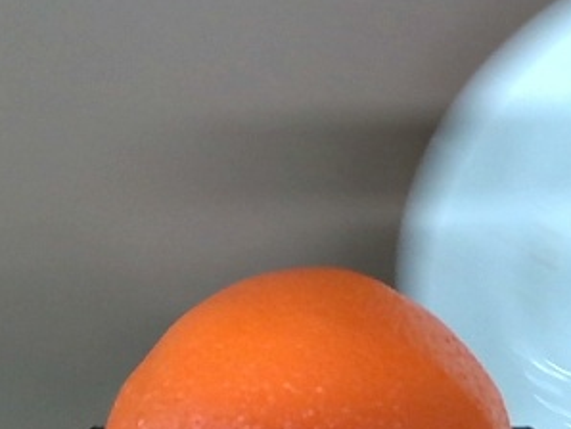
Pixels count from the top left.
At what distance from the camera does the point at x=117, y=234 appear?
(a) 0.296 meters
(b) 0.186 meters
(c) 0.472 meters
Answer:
(a)
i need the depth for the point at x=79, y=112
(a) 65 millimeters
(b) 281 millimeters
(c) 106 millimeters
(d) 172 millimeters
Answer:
(b)
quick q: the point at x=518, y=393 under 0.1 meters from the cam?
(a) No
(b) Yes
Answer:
(a)
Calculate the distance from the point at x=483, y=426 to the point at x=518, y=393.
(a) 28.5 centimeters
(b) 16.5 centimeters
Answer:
(b)
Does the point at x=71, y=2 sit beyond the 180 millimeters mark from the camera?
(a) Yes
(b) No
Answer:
(a)
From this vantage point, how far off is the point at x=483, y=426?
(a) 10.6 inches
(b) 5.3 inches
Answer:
(b)
